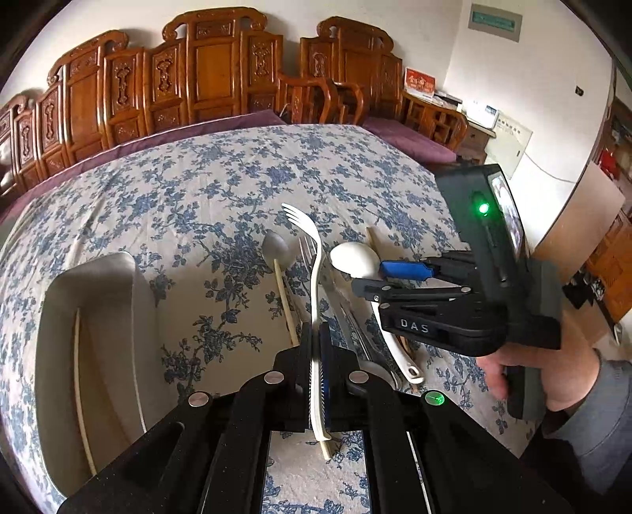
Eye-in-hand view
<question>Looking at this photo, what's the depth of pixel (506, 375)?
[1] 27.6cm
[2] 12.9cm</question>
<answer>2</answer>
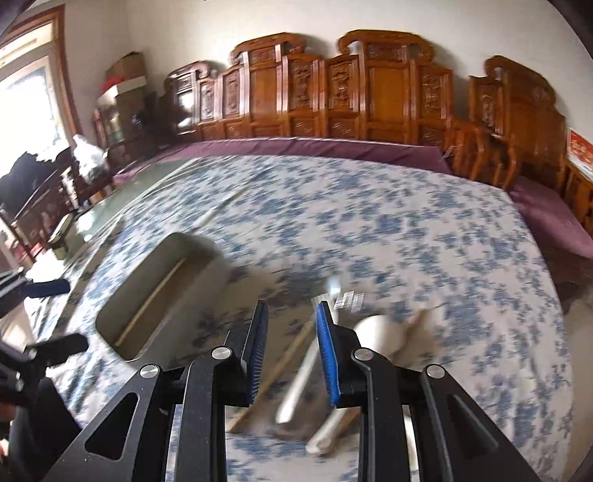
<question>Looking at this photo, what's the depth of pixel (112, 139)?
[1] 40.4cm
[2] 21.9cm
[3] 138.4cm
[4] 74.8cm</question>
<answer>3</answer>
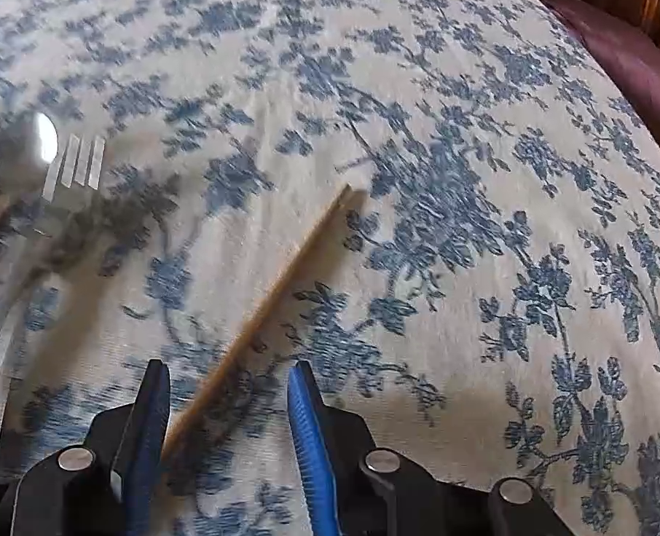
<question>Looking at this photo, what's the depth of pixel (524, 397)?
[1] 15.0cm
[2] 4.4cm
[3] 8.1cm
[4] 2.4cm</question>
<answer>1</answer>
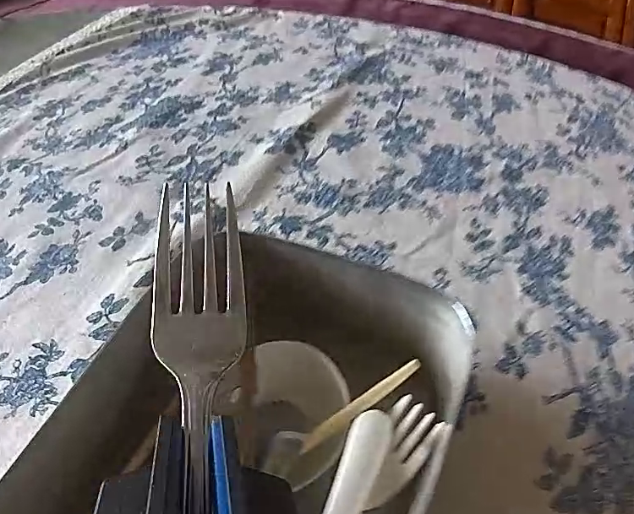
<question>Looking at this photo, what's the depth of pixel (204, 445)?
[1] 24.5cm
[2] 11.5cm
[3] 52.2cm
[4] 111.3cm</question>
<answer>2</answer>
